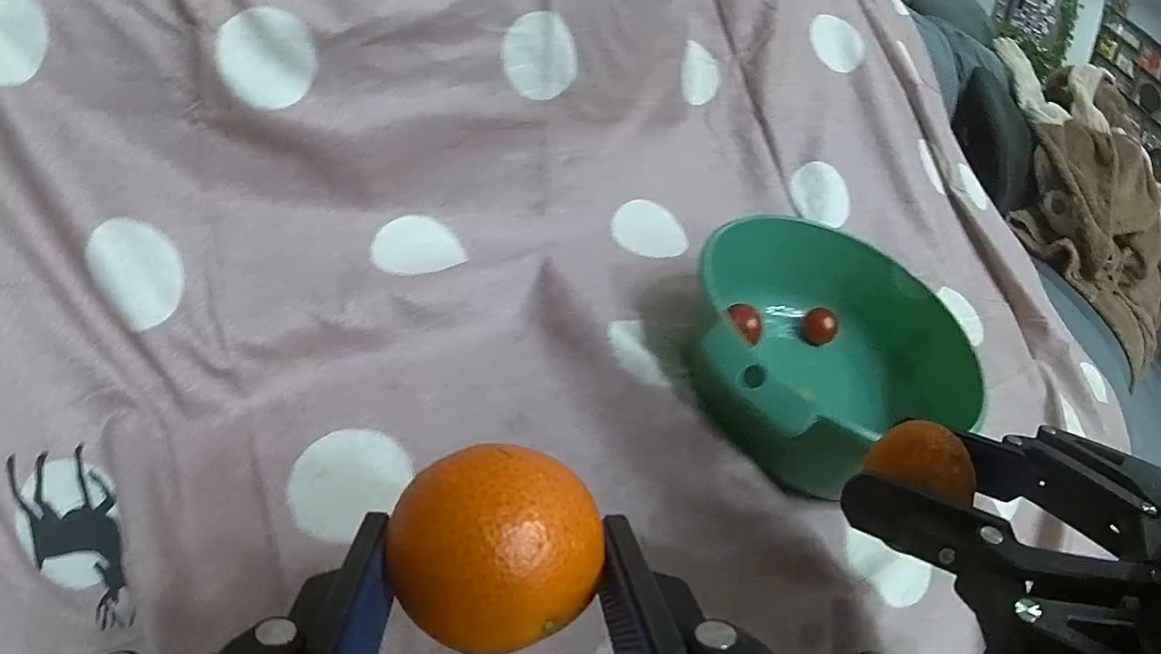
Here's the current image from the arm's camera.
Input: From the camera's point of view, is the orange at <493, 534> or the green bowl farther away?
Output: The green bowl.
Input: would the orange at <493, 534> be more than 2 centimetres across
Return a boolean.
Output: True
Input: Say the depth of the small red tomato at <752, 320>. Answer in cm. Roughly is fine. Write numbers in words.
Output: Thirty-three centimetres.
